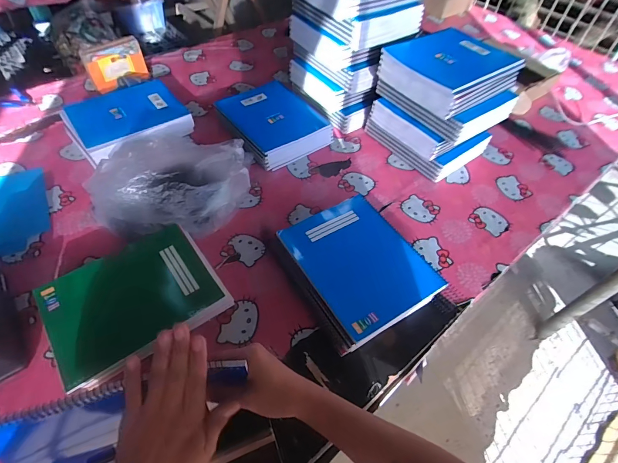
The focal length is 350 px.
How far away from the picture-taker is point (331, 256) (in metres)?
0.636

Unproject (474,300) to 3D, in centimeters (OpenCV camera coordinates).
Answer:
(32.3, 13.5, 67.0)

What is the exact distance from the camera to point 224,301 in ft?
2.069

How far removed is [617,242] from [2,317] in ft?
8.028

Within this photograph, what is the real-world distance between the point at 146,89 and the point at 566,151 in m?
1.221

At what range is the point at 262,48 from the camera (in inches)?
49.46

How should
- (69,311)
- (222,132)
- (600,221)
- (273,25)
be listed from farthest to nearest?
(600,221), (273,25), (222,132), (69,311)

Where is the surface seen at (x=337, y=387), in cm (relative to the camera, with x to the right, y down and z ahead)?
(4.5, 24.9, 55.1)

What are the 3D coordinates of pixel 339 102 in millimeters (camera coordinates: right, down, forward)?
(81, -340, 908)

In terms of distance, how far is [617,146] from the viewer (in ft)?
3.405

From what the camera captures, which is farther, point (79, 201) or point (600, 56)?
point (600, 56)

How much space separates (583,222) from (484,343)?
0.898 metres

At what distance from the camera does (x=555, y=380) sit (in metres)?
1.512

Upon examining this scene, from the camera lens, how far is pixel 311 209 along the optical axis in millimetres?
784

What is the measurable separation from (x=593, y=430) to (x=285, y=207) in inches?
60.49

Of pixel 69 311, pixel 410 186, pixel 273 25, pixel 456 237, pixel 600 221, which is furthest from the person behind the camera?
pixel 600 221

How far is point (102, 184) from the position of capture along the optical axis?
0.610 m

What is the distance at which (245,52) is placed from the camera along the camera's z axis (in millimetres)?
1243

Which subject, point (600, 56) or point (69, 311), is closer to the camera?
point (69, 311)

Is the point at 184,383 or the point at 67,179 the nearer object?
the point at 184,383

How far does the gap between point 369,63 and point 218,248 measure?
1.917 ft

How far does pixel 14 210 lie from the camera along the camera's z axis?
29.64 inches

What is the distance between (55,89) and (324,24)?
0.842 meters
